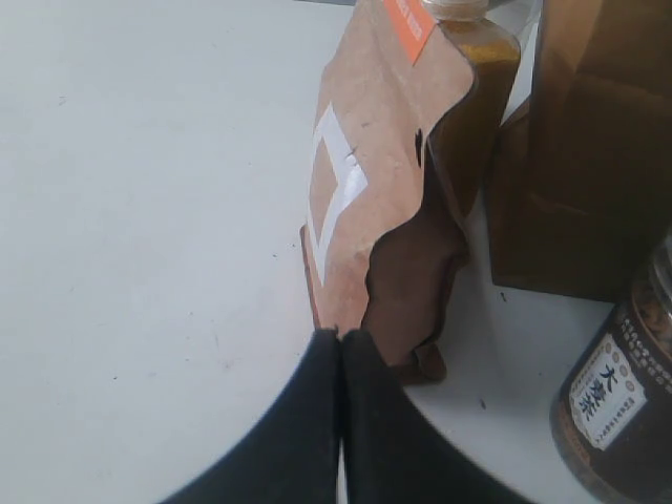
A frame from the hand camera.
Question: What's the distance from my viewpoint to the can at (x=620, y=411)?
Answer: ~20.2 cm

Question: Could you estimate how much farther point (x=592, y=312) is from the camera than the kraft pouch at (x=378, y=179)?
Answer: ~12.3 cm

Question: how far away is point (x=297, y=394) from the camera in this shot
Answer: ~8.7 cm

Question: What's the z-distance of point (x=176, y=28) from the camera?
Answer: ~56.4 cm

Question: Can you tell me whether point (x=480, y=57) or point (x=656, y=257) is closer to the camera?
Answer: Point (x=656, y=257)

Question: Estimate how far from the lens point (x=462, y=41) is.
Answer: ~26.1 cm

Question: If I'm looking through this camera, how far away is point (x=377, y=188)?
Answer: ~18.6 cm

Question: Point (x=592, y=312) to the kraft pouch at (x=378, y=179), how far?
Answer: ~19.6 cm

